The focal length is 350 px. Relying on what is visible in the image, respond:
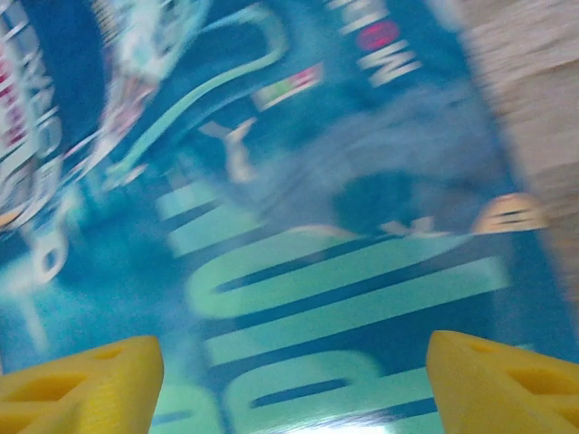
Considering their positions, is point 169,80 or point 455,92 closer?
point 455,92

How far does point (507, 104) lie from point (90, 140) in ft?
0.504

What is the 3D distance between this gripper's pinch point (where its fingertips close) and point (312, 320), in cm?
3.2

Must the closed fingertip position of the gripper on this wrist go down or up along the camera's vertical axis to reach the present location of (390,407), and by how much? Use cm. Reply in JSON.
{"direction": "down", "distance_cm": 2.9}

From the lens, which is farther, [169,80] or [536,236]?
[169,80]

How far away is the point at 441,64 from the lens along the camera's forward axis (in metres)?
0.114

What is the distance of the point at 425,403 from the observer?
11.6 centimetres

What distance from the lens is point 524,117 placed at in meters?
0.109

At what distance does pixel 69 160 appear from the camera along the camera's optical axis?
0.476 feet

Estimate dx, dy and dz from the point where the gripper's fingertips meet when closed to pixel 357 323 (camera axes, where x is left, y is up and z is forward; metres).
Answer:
(-0.022, -0.001, 0.027)

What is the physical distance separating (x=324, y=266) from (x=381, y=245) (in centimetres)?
2.1

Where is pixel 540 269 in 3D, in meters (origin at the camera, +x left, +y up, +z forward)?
(-0.078, -0.016, 0.109)

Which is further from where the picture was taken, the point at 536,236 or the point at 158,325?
the point at 158,325

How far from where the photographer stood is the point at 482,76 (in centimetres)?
11.2

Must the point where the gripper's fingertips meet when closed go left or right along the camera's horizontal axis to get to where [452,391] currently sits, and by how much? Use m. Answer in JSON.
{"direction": "right", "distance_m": 0.036}

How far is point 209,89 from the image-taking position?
131 mm

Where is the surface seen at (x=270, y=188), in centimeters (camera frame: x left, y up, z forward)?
(0.7, 1.0, 12.7)

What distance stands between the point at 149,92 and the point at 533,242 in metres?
0.145

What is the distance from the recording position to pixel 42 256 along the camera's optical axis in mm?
149

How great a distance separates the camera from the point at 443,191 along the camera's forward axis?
11.4 centimetres

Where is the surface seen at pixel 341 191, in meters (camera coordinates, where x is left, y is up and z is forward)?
(-0.017, 0.009, 0.121)

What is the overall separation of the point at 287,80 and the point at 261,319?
8.6 centimetres

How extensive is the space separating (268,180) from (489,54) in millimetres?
83

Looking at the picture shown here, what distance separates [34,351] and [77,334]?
0.078 ft

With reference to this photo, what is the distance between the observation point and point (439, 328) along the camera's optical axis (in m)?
0.115
